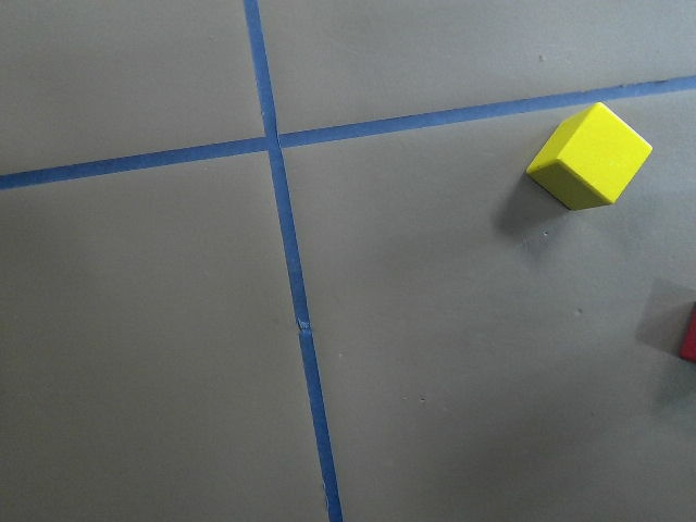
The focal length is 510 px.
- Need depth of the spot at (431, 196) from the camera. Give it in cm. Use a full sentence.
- The spot at (431, 196) is at a depth of 37.0 centimetres.
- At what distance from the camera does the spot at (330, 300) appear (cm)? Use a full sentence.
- The camera sees the spot at (330, 300) at a depth of 36.6 centimetres.
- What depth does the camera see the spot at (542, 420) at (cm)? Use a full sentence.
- The distance between the lens and the spot at (542, 420) is 38.1 centimetres.
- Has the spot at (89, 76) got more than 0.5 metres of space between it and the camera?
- nope
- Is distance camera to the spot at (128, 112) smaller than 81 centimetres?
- yep
